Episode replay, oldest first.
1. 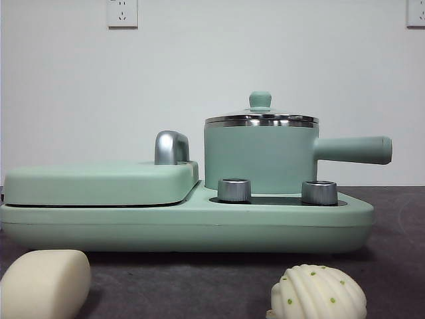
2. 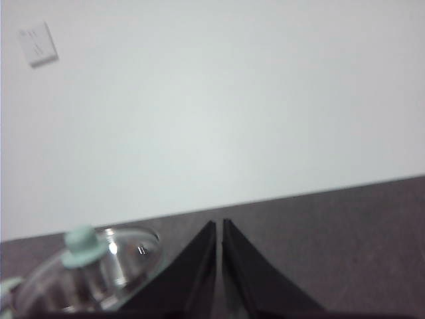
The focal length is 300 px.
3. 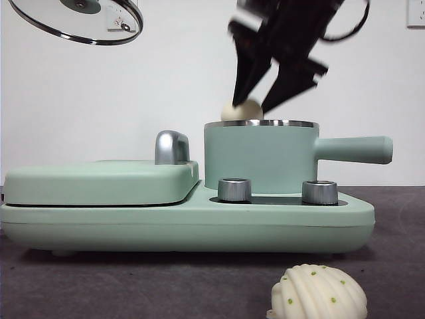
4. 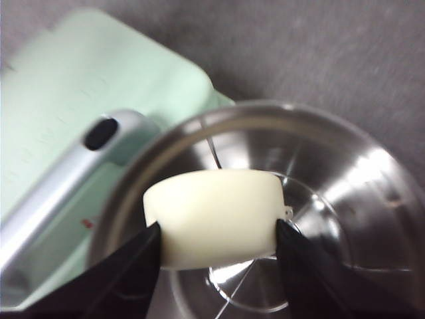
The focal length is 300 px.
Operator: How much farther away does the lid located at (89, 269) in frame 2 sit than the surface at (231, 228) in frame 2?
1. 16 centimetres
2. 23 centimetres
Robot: 2
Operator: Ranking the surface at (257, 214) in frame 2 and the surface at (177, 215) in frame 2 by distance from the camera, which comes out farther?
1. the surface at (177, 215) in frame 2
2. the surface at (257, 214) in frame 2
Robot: 1
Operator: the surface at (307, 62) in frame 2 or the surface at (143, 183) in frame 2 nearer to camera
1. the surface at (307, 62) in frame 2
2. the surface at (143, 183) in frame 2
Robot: 1
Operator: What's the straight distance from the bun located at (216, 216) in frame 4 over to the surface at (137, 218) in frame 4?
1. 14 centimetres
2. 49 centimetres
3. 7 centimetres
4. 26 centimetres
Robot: 3
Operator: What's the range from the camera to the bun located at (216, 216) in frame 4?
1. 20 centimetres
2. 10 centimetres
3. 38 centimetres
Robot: 2
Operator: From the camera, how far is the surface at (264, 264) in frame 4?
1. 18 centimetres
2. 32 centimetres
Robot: 1
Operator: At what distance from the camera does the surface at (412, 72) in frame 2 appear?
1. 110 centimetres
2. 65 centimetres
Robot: 2
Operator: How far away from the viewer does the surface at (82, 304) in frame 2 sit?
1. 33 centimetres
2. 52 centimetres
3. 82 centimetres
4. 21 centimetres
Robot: 1
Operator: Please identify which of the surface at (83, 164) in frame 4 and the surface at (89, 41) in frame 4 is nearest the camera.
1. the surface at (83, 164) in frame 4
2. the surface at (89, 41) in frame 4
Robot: 1
